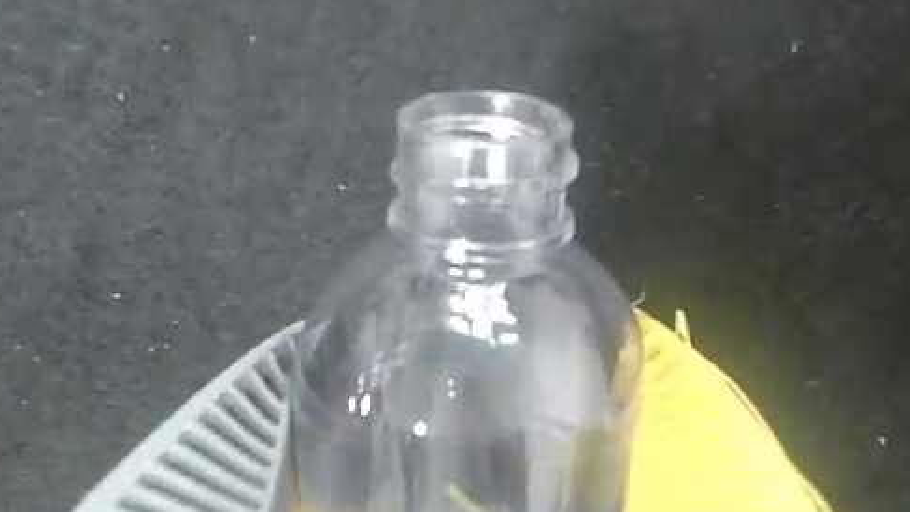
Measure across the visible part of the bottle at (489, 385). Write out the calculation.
Physical size ≈ 4.3 cm
Edge pixels: (294, 385), (636, 385)
Size in the image = 636 - 294 = 342 px
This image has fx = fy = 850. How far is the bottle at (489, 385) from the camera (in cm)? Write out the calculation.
Depth = focal length · physical size / size in the image = 850 · 4.3 / 342 = 10.7 cm
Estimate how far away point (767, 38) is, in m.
0.127
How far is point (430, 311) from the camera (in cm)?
10.2
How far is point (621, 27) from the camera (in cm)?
12.8
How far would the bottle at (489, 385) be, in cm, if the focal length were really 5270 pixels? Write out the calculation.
Depth = focal length · physical size / size in the image = 5270 · 4.3 / 342 = 66.3 cm
